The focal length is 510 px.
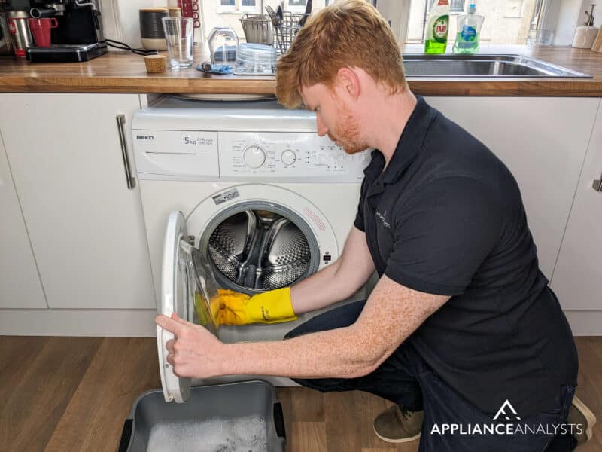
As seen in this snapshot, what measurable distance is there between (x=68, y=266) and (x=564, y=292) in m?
1.77

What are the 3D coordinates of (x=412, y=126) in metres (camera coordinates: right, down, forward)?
(0.22, -0.19, 0.98)

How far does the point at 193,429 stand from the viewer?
4.95 ft

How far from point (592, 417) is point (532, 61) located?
52.0 inches

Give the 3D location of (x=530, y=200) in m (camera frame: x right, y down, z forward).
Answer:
(0.76, -0.09, 1.68)

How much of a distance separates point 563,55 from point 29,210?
2065mm

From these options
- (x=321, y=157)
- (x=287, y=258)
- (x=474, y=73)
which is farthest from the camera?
(x=474, y=73)

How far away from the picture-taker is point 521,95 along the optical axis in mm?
1518

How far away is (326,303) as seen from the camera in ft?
4.65

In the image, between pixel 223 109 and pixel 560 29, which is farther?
pixel 560 29

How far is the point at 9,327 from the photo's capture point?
1.92 m

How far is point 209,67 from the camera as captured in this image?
5.16ft

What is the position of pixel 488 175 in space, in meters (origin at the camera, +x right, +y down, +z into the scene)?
(0.33, -0.09, 0.90)

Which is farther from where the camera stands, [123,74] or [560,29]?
[560,29]

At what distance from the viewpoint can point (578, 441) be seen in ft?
4.28

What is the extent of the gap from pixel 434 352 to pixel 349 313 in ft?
1.03

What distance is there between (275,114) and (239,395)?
0.82 meters

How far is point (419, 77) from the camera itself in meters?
1.55

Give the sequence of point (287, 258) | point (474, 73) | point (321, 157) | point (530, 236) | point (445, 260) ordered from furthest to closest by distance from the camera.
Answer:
1. point (474, 73)
2. point (287, 258)
3. point (321, 157)
4. point (530, 236)
5. point (445, 260)

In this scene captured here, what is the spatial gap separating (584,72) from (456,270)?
1.16 m

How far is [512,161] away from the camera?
162cm

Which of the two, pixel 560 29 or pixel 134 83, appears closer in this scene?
pixel 134 83

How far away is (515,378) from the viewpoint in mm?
1048
